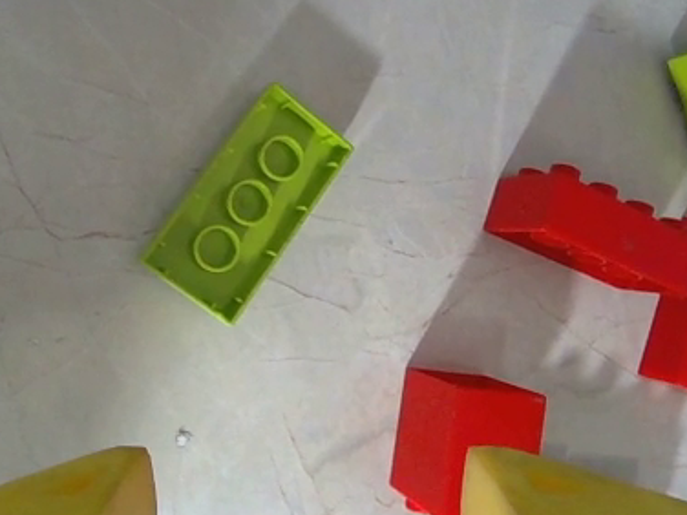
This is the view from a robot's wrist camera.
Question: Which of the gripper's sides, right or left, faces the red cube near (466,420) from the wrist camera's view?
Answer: right

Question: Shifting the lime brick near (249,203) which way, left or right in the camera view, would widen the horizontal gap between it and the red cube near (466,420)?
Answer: left

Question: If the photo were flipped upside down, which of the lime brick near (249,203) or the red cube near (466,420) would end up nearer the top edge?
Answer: the red cube

